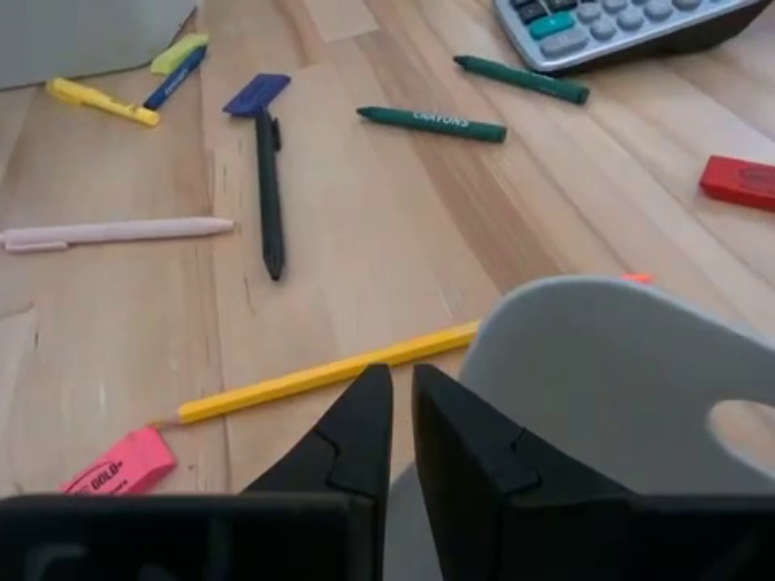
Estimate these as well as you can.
end effector tip to the blue eraser seen at (262, 89) distance: 286mm
claw tip to the pen seen at (267, 123) distance: 244mm
fingertips → the pale white pencil seen at (29, 239): 263mm
